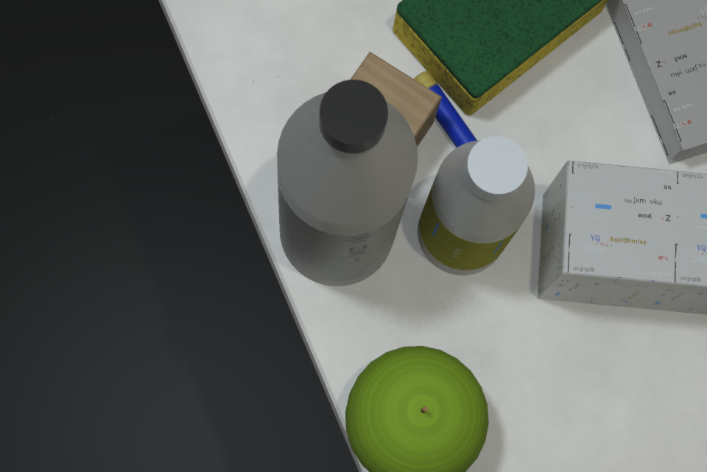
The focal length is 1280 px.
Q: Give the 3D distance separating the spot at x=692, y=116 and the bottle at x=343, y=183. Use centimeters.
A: 27.2 cm.
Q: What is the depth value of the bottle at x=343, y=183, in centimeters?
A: 59.1 cm.
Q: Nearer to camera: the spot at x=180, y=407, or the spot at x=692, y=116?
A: The spot at x=692, y=116.
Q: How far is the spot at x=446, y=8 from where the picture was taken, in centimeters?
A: 76.2 cm.
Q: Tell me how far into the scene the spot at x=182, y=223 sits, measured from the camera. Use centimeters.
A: 163.6 cm.
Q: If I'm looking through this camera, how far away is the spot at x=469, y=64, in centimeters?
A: 75.4 cm.
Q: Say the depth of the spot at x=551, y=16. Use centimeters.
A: 76.4 cm.
